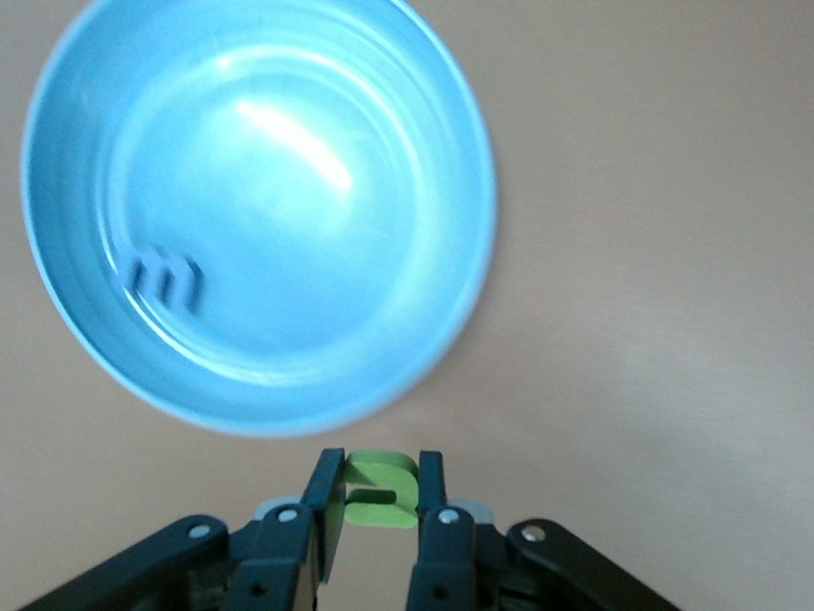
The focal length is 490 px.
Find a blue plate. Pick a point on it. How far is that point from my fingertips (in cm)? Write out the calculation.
Where the fingertips would meet: at (380, 497), depth ≈ 16.4 cm
Blue plate: at (258, 177), depth ≈ 22.0 cm
Forward = object depth − fingertip depth = 22.0 − 16.4 = 5.6 cm
Right of the fingertips ≈ -5.8 cm
Down from the fingertips ≈ -12.2 cm
Distance = √(forward² + right² + down²) = √(5.6² + (-5.8)² + (-12.2)²) = 14.6 cm
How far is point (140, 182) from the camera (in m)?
0.22
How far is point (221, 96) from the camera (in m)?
0.22
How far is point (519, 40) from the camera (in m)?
0.21
